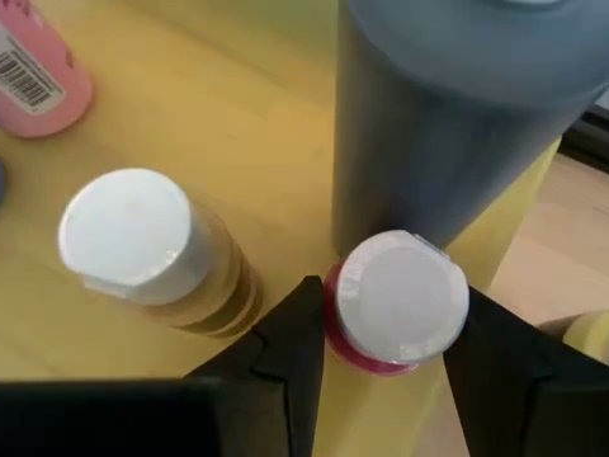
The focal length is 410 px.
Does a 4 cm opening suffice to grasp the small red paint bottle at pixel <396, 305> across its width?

Yes.

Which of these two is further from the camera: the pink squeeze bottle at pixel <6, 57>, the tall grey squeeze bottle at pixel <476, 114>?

The pink squeeze bottle.

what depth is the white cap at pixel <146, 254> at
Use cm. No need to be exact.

Approximately 8 cm.

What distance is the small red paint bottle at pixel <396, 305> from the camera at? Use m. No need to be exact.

Approximately 0.08 m.

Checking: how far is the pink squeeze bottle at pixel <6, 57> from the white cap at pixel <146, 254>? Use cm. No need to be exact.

Approximately 14 cm.

